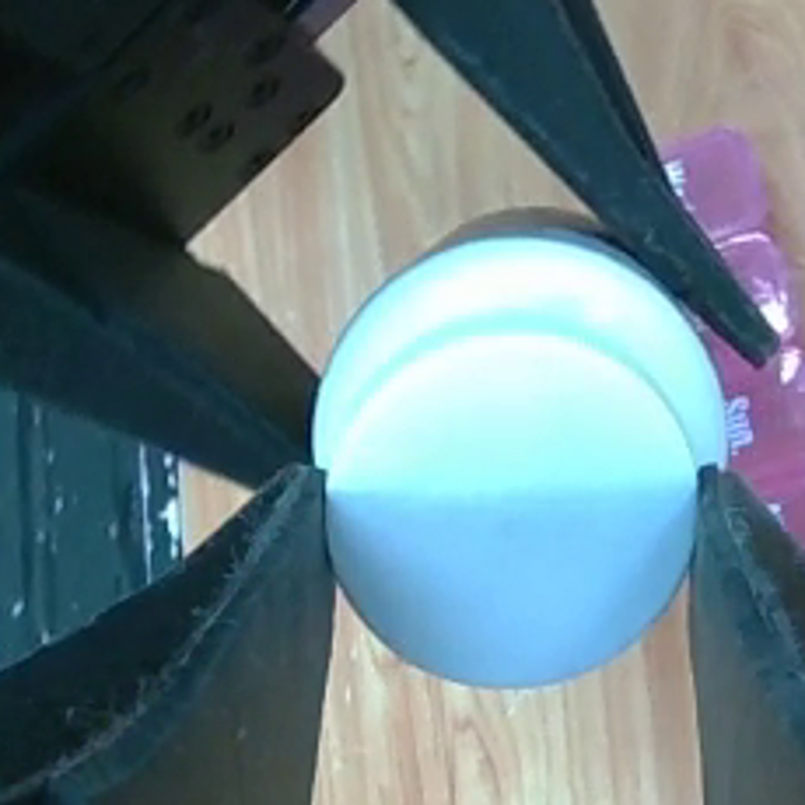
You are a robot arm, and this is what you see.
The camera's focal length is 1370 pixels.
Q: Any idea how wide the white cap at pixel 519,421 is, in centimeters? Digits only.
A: 4.3
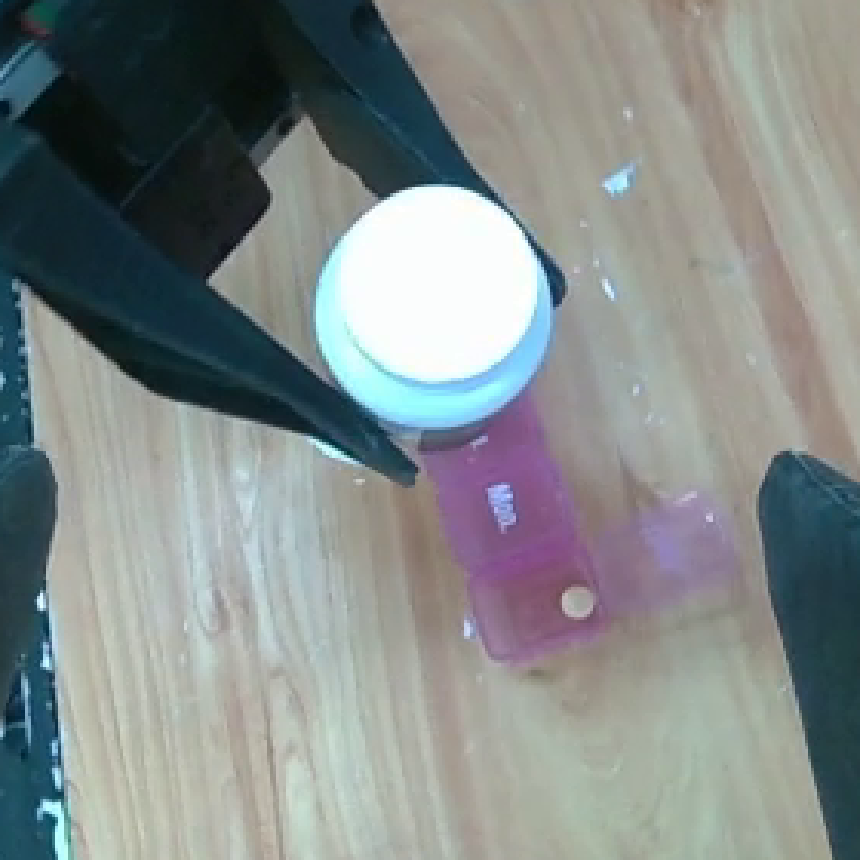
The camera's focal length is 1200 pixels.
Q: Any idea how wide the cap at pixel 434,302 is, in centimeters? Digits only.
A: 4.6
